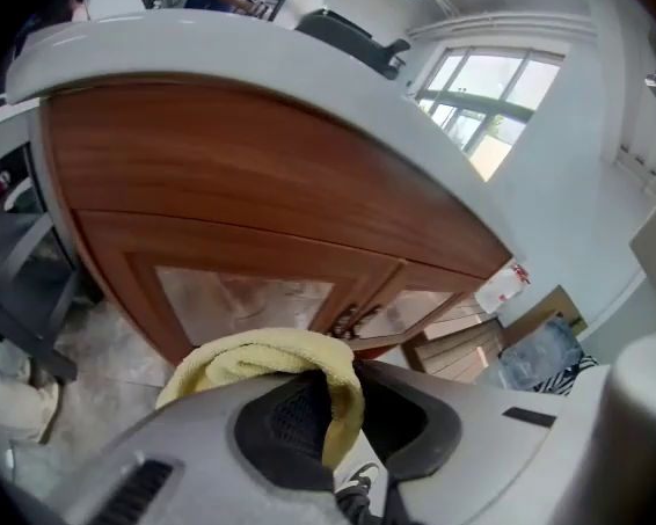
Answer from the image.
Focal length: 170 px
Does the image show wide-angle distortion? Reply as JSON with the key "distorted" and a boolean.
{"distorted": true}

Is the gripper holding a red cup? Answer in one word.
No

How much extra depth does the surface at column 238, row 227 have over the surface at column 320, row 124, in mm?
roughly 33 millimeters

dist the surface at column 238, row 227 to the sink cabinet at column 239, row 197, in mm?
roughly 22 millimeters

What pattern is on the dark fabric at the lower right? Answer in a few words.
Black and white stripes

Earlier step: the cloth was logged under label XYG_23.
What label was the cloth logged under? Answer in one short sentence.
The cloth was logged under label XYG_23.

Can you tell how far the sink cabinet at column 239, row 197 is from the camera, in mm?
roughly 95 millimeters

